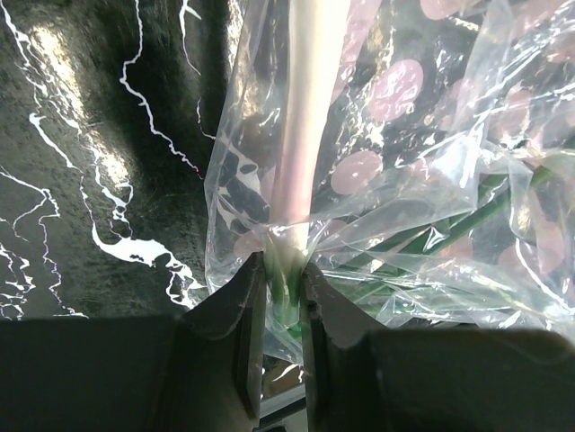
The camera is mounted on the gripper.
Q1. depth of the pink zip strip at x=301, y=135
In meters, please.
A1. Its depth is about 0.109m.

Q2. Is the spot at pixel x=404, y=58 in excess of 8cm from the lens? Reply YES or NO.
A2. YES

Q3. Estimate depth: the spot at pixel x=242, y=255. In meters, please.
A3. 0.180m from the camera.

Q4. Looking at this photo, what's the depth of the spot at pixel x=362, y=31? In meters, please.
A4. 0.146m or so.

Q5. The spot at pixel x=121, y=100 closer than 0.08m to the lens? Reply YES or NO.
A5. NO

